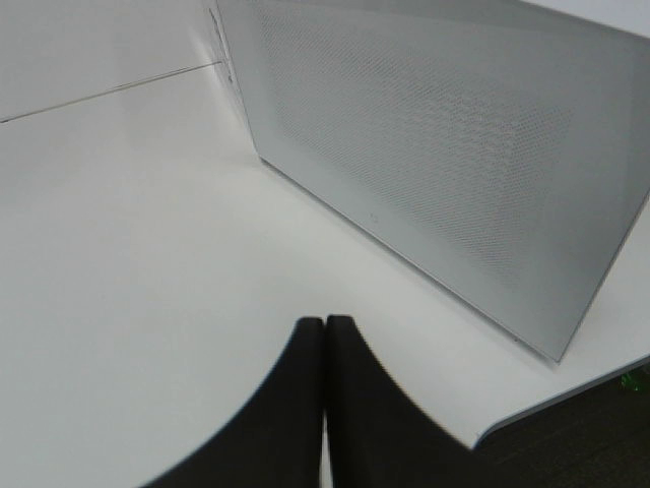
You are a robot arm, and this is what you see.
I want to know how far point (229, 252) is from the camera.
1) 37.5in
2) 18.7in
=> 2
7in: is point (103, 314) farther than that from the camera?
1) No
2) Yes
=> 2
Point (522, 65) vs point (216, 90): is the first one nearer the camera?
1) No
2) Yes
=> 2
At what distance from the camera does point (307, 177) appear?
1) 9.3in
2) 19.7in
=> 2
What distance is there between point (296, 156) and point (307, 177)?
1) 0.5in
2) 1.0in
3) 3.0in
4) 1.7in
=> 2
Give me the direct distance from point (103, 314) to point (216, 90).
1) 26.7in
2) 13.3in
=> 2
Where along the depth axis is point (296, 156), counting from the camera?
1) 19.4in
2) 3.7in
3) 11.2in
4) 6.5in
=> 1
